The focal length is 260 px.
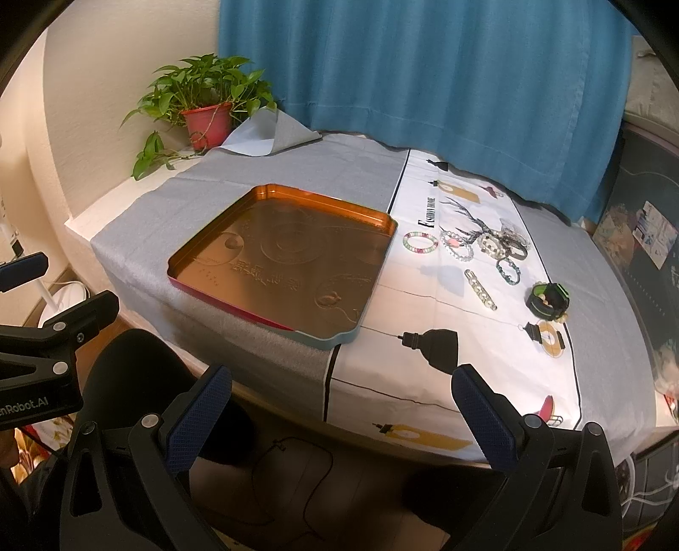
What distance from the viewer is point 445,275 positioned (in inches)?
13.10

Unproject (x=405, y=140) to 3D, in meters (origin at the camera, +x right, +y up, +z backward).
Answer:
(0.187, 0.420, -0.647)

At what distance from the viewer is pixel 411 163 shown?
636 mm

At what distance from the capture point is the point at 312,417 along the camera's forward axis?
14.14 inches

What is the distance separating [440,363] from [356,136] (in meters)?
0.73

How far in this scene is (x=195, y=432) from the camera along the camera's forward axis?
0.07 metres

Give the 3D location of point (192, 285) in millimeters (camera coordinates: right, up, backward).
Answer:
(-180, 2, -283)

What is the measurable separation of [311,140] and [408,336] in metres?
0.65

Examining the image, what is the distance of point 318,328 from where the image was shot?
26.1 cm

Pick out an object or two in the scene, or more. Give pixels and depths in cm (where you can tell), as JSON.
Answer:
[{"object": "gray cloth", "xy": [170, 199], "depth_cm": 41.9}, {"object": "small blue bead bracelet", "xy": [508, 269]}, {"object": "tray", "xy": [203, 278], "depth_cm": 29.2}, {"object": "pearl chain", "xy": [480, 290]}, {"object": "white printed cloth", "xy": [487, 351], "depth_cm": 25.4}, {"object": "colorful bead bracelet", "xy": [421, 243]}]

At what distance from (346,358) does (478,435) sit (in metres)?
0.17

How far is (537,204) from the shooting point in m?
0.62

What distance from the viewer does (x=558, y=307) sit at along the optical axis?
0.925 feet

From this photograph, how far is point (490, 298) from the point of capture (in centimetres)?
31.2

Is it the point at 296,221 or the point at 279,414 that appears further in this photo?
the point at 279,414

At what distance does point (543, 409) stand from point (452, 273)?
22.0 centimetres

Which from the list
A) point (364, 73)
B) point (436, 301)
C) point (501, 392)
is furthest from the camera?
point (364, 73)

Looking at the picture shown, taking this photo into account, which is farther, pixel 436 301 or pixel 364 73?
pixel 364 73
